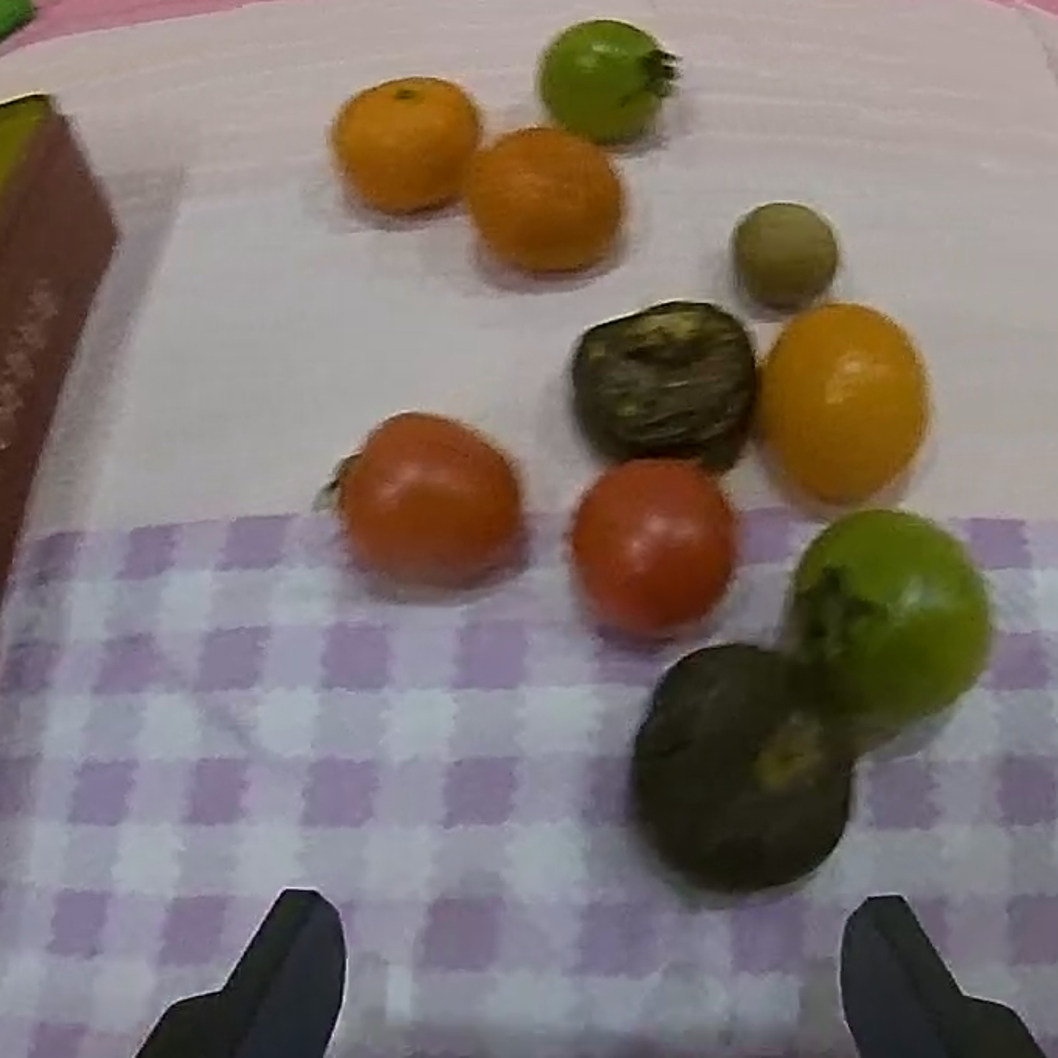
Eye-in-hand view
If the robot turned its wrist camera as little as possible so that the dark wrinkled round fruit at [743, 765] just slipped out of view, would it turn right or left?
left
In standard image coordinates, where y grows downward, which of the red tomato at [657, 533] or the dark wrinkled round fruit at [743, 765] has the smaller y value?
the red tomato
